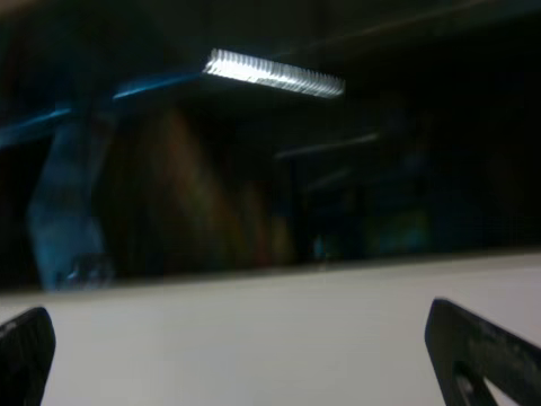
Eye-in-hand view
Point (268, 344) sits 63.5 centimeters from the camera.
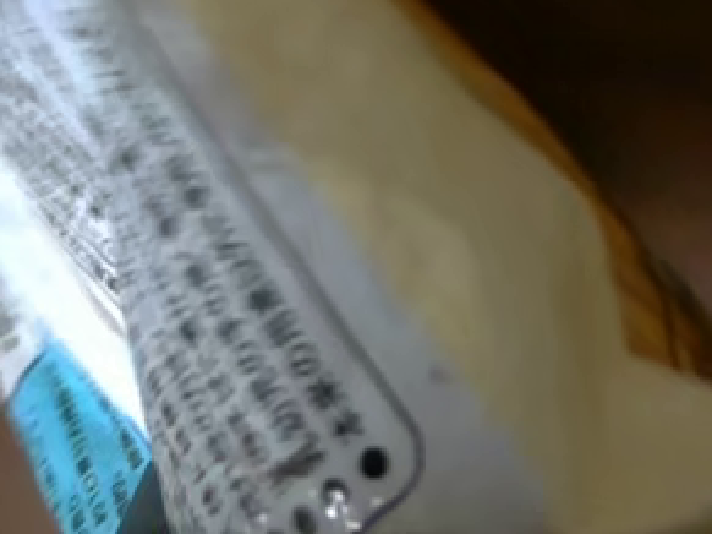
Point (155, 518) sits 7.5 centimeters from the camera.
